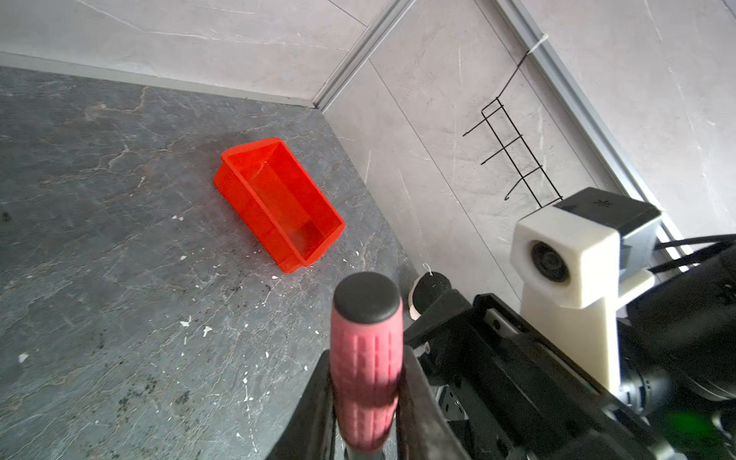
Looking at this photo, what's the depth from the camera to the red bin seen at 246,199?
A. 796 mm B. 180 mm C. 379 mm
C. 379 mm
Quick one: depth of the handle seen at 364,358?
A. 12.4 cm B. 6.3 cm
B. 6.3 cm
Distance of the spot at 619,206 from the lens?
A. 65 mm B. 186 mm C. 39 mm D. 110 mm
D. 110 mm
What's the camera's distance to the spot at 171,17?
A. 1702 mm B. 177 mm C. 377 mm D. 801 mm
C. 377 mm
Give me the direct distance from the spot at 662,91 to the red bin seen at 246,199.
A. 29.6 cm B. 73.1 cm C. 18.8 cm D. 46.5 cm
B. 73.1 cm
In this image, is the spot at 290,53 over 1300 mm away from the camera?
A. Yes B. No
B. No
